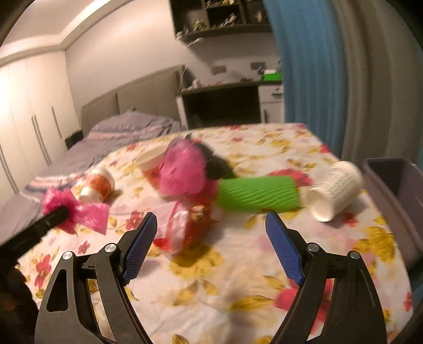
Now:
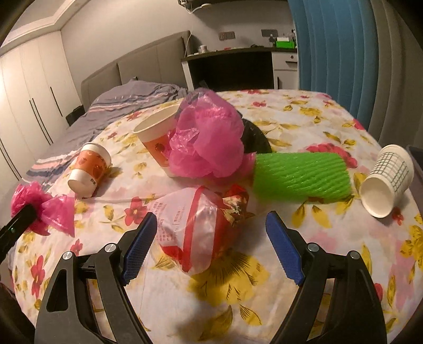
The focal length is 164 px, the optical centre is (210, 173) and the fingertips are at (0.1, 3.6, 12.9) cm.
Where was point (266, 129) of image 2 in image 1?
[238, 160]
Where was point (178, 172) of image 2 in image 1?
[165, 190]
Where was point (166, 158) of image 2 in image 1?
[158, 182]
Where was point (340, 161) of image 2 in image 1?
[289, 181]
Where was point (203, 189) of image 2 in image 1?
[181, 201]
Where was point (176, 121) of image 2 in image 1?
[165, 157]
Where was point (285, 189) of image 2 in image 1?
[240, 203]
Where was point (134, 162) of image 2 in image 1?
[133, 186]
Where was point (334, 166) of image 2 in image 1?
[283, 185]
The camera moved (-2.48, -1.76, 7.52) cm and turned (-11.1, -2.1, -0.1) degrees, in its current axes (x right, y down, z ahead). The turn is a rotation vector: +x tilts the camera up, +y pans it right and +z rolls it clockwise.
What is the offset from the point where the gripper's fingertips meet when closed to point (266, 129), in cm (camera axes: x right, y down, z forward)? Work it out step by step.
Match in image 1: (238, 160)
Lens distortion: too large to triangulate
Depth by eye ~ 27.5 cm
Right of the camera ~ 10.0 cm
Down from the camera ~ -7.9 cm
Offset = (right, down, depth) - fingertips = (10.0, -7.9, 27.5) - (0.1, 3.6, 12.9) = (9.9, -11.5, 14.6) cm
Between the fingers? no
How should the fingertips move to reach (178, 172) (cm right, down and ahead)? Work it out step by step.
Match in image 1: (165, 190)
Lens distortion: too large to triangulate
Depth by eye ~ 14.6 cm
Right of the camera = (x - centre x) * depth / focal length = (178 - 210) * 14.6 / 164 = -2.8 cm
Down from the camera = (y - centre y) * depth / focal length = (172 - 173) * 14.6 / 164 = -0.1 cm
Offset = (right, down, depth) - fingertips = (-2.8, -0.1, 14.6) - (0.1, 3.6, 12.9) = (-2.9, -3.7, 1.7) cm
Between the fingers? no
